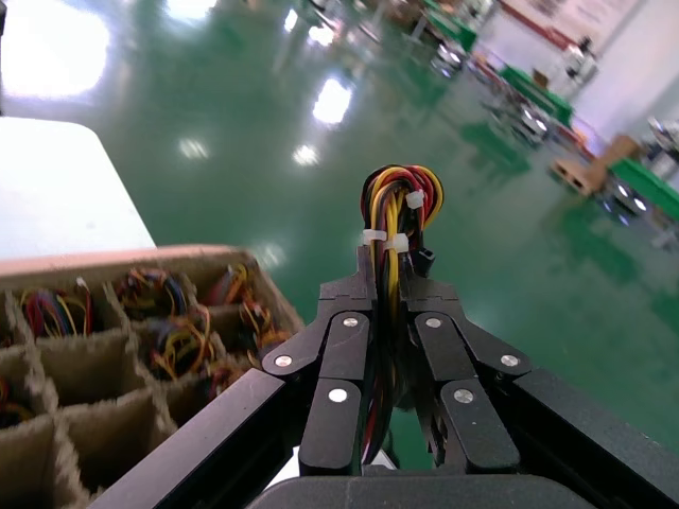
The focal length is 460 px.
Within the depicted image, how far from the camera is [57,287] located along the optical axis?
20.16 inches

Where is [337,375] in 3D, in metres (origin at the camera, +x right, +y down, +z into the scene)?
(0.000, 0.025, 0.096)

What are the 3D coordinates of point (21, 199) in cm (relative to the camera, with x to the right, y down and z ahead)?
(-62.2, -10.7, 91.8)

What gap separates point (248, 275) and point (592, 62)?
631.9 cm

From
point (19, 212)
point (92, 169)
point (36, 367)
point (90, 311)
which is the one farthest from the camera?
point (92, 169)

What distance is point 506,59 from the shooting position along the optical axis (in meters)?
6.18

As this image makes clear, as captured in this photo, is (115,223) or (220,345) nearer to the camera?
(220,345)

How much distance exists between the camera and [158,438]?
1.511ft

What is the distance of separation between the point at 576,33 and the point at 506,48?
865mm

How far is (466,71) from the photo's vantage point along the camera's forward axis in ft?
21.46

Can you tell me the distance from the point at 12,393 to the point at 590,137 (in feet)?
21.16

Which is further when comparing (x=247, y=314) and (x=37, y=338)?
(x=247, y=314)

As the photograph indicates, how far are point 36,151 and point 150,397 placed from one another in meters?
0.82

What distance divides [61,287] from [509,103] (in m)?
6.48

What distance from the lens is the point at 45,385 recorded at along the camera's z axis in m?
0.43

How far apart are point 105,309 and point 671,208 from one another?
578.3 centimetres

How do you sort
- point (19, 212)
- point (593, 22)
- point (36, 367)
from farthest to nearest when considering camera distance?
point (593, 22) → point (19, 212) → point (36, 367)

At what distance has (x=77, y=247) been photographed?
0.89 metres

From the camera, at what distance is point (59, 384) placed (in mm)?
496

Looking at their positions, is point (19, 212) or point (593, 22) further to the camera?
point (593, 22)

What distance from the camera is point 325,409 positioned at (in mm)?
87

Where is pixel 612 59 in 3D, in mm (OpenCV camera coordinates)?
(3264, -2327, 5414)

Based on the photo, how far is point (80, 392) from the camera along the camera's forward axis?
51.9 centimetres
